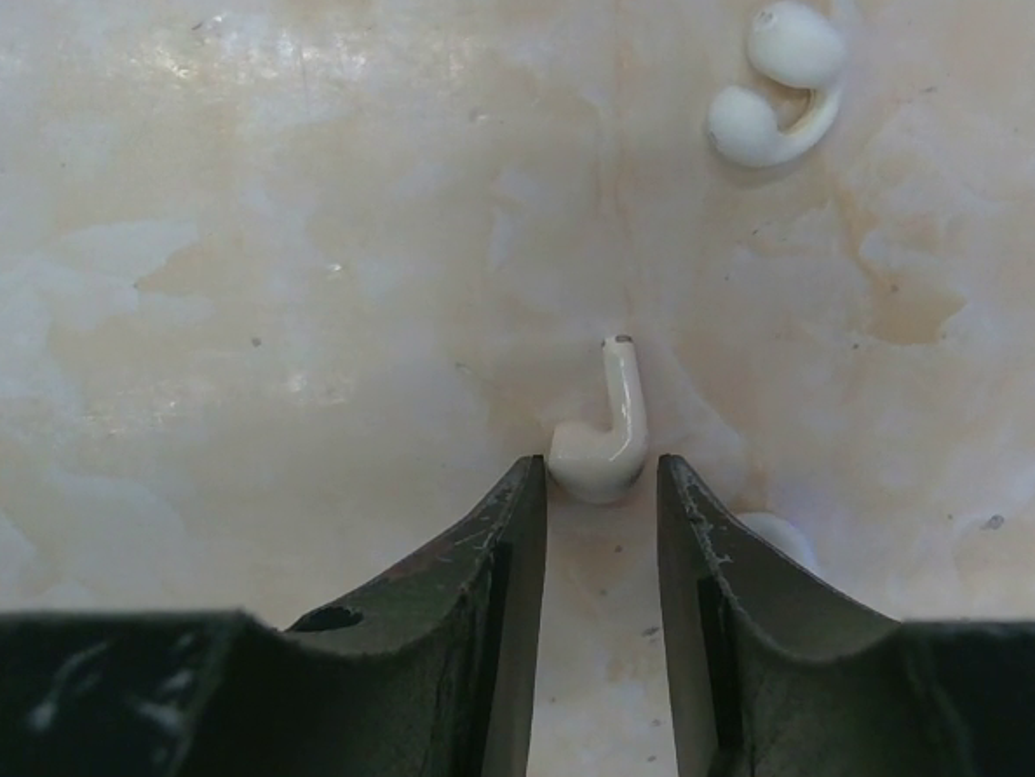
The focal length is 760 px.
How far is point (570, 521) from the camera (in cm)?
15.6
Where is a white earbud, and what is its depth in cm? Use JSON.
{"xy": [793, 44], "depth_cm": 12.8}
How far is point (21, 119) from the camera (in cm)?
12.1
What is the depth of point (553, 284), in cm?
14.3
